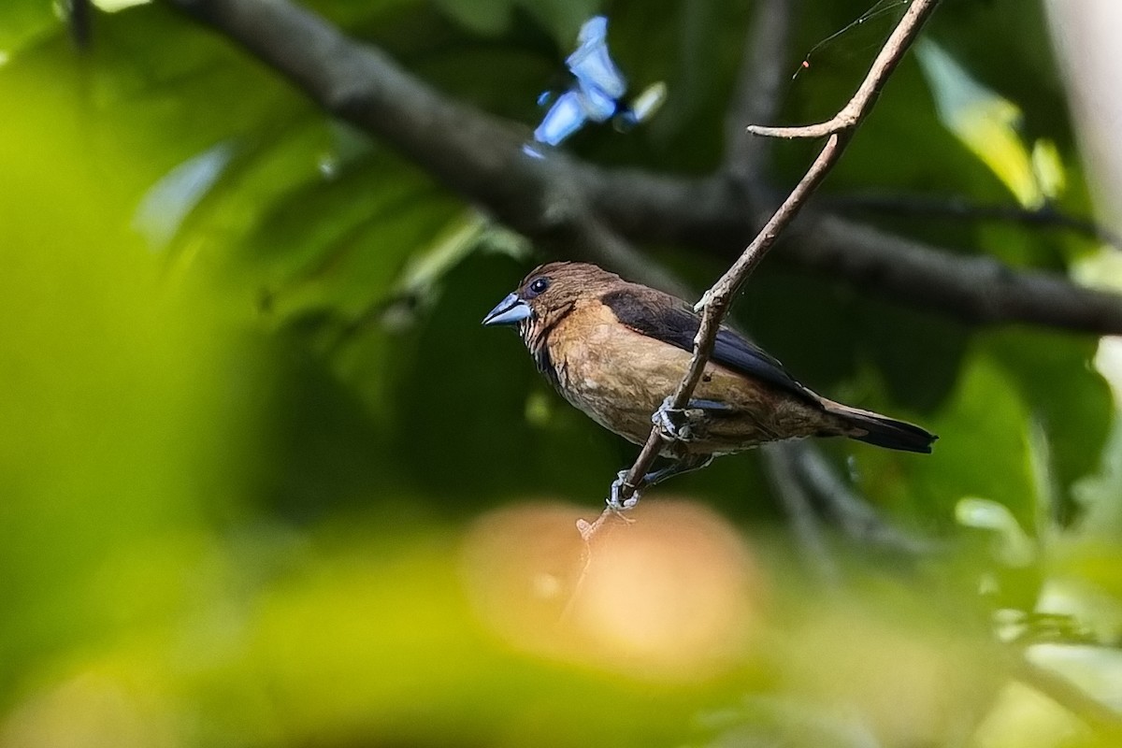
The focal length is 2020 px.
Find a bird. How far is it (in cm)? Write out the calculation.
Location: (651, 363)
Opposite edges: (496, 305), (930, 450)
Span in pixels = √((930 − 496)² + (450 − 305)²) = 458 px
True span ≈ 10.2 cm
Distance from the camera = focal length × true span / span in pixels = 2020 × 10.2 / 458 = 45.0 cm
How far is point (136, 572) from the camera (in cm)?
32.5
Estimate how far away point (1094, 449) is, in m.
0.558
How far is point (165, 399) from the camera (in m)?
0.332
